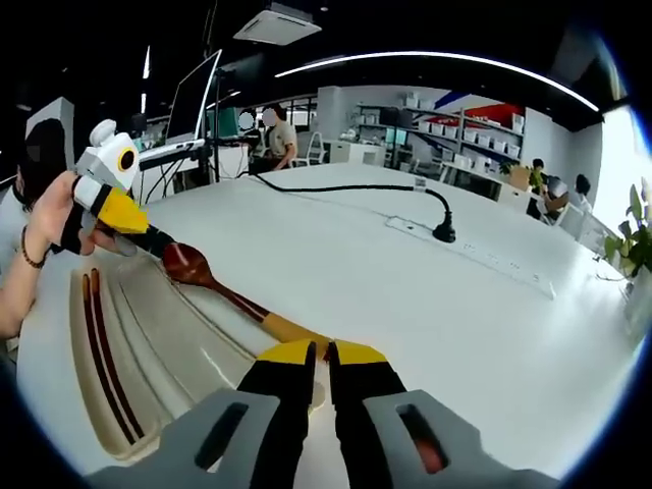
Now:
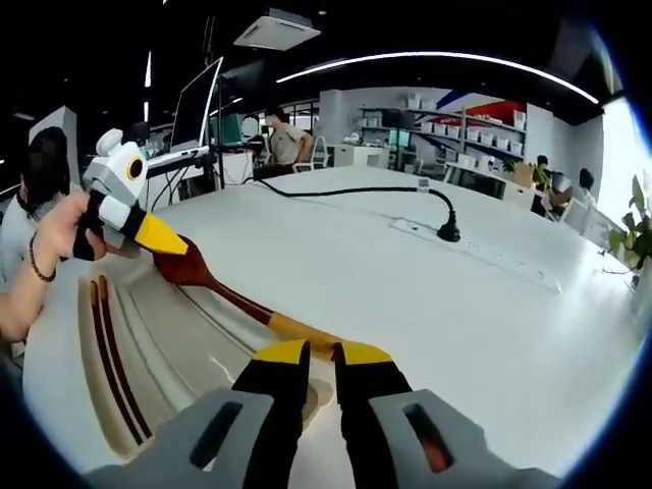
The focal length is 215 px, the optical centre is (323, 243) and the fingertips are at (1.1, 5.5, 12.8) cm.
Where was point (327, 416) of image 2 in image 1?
[320, 416]
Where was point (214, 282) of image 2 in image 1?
[209, 279]
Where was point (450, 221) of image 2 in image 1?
[446, 222]
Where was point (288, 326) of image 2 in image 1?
[281, 325]
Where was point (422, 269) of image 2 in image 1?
[416, 269]
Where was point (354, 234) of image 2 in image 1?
[348, 231]
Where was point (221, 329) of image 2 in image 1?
[213, 327]
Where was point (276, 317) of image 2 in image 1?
[271, 316]
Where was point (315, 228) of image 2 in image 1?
[309, 224]
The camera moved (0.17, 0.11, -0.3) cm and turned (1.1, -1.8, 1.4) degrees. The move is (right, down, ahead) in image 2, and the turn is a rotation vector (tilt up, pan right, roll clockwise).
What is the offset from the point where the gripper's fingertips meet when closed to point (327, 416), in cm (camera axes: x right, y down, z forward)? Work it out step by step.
Same point in image 1: (320, 416)
Lens distortion: too large to triangulate
Depth ≈ 8.8 cm
Right of the camera ≈ 0.2 cm
Down from the camera ≈ 9.3 cm
From the fingertips = (right, down, depth) − fingertips = (0.2, 9.3, 8.8) − (1.1, 5.5, 12.8) = (-0.9, 3.8, -4.0) cm
Would the fingertips close on that exact spot? no
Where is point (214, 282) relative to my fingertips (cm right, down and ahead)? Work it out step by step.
Same point in image 1: (209, 279)
Lens distortion: too large to triangulate
Depth ≈ 16.0 cm
Right of the camera ≈ -9.0 cm
Down from the camera ≈ 3.2 cm
From the fingertips = (right, down, depth) − fingertips = (-9.0, 3.2, 16.0) − (1.1, 5.5, 12.8) = (-10.1, -2.3, 3.2) cm
Would the fingertips close on that exact spot? no
